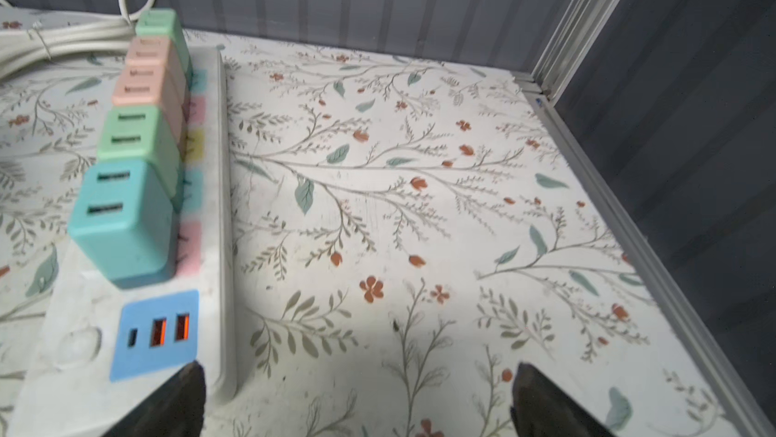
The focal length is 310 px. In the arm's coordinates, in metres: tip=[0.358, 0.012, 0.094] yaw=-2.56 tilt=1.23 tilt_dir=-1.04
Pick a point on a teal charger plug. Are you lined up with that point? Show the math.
Teal charger plug: at (126, 221)
Going straight down, the gripper lands at: (334, 434)
Error right in the picture ~ -0.094 m
Error up in the picture ~ 0.054 m
Picture right, in the arm's axes = (cos(yaw), sin(yaw)) = (cos(-2.56), sin(-2.56)) = (-0.836, -0.549)
Picture up, in the arm's axes = (-sin(yaw), cos(yaw)) = (0.549, -0.836)
Move = error right * picture right + error up * picture up = -0.094 * (-0.836, -0.549) + 0.054 * (0.549, -0.836) = (0.108, 0.006) m
Goal = tip + move = (0.358, 0.012) + (0.108, 0.006) = (0.466, 0.018) m
Length of the move = sqrt(0.108**2 + 0.006**2) = 0.108 m
Lined up (within 0.02 m)? 0.108 >= 0.02, so no
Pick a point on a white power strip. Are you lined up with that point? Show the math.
White power strip: at (73, 317)
Going straight down, the gripper lands at: (334, 434)
Error right in the picture ~ -0.125 m
Error up in the picture ~ 0.036 m
Picture right, in the arm's axes = (cos(yaw), sin(yaw)) = (cos(-2.56), sin(-2.56)) = (-0.836, -0.549)
Picture up, in the arm's axes = (-sin(yaw), cos(yaw)) = (0.549, -0.836)
Move = error right * picture right + error up * picture up = -0.125 * (-0.836, -0.549) + 0.036 * (0.549, -0.836) = (0.124, 0.039) m
Goal = tip + move = (0.358, 0.012) + (0.124, 0.039) = (0.482, 0.051) m
Length of the move = sqrt(0.124**2 + 0.039**2) = 0.130 m
Lined up (within 0.02 m)? 0.130 >= 0.02, so no
